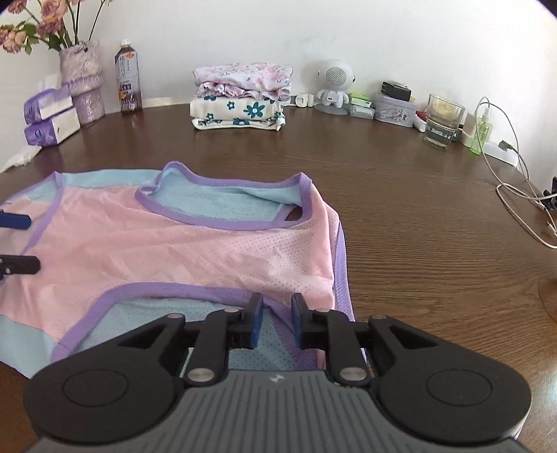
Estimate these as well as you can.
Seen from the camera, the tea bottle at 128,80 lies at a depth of 19.6 inches.
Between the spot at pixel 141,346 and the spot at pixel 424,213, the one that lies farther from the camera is the spot at pixel 424,213.
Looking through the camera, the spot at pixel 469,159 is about 17.5 inches away.
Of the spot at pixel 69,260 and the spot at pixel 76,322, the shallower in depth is the spot at pixel 76,322.
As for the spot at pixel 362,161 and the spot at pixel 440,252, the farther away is the spot at pixel 362,161.
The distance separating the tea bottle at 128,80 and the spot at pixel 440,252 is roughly 29.1 inches.
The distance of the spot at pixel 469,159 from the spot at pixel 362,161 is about 12.5 inches.
